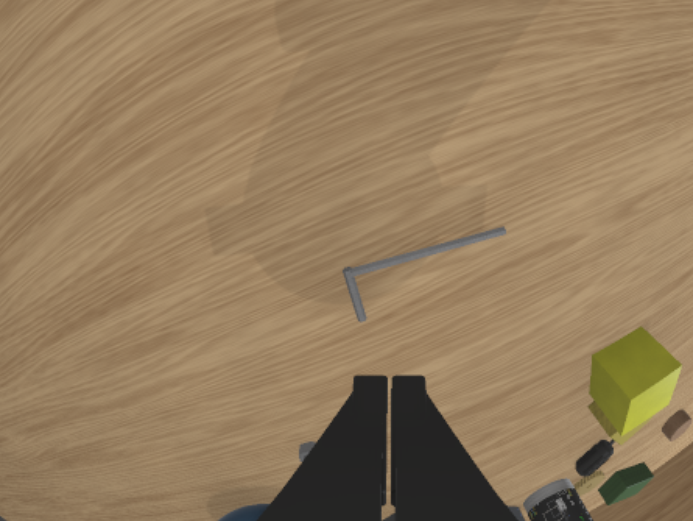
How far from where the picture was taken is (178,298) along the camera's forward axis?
180 mm

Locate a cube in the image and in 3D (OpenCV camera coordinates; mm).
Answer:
(633,379), at (195, 85, 198)

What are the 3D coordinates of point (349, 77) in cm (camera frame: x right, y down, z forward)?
(0.0, -7.4, 14.1)

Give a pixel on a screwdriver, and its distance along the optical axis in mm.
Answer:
(594,457), 293 mm

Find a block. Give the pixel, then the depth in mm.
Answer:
(625, 482), 343 mm

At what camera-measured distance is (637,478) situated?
349mm

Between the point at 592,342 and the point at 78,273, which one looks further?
the point at 592,342

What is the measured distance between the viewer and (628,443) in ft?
1.07

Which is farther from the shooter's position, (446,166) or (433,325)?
(433,325)

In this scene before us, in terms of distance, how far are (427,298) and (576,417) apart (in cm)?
21.5

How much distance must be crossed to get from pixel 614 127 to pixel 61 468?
1.654ft

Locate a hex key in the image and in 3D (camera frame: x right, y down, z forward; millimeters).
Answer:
(407, 258), at (29, -1, 176)

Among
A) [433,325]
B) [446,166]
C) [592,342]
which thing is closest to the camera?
[446,166]

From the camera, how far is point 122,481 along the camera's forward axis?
257mm

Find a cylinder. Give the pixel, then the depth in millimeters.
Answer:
[676, 425], 310 millimeters

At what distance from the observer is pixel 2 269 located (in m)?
0.16

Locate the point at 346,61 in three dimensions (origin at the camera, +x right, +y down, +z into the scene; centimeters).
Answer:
(-0.2, -8.0, 13.8)

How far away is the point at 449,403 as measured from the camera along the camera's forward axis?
0.768 ft

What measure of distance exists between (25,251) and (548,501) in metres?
0.50

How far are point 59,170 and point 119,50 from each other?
64 millimetres

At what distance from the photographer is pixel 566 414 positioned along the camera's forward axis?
264mm

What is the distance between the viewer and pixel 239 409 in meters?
0.22
